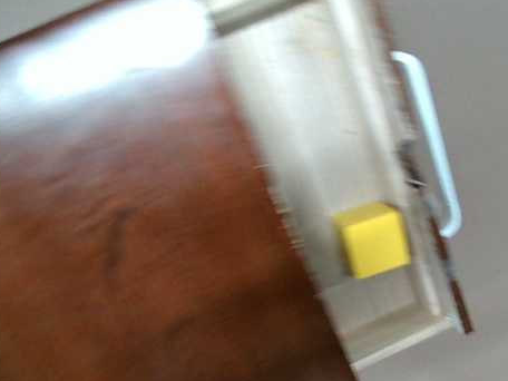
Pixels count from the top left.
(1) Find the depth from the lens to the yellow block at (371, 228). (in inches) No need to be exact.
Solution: Maybe 14 inches.
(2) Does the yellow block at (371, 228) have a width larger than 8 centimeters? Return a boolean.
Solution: False
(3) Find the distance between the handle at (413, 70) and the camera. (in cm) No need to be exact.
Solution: Somewhere near 49 centimeters.
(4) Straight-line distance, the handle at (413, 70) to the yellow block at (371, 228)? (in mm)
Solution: Roughly 234 millimeters.
